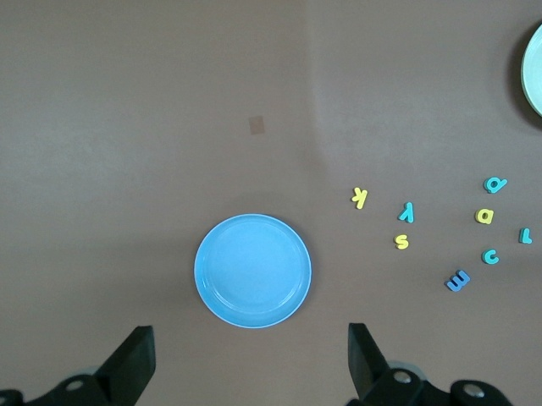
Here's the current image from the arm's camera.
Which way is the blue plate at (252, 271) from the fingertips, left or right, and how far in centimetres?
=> left by 2.7
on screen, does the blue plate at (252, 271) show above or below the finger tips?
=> above
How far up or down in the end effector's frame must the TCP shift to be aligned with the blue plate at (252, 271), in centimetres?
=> down by 8.5
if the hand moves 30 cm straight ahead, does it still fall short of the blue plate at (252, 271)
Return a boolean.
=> true
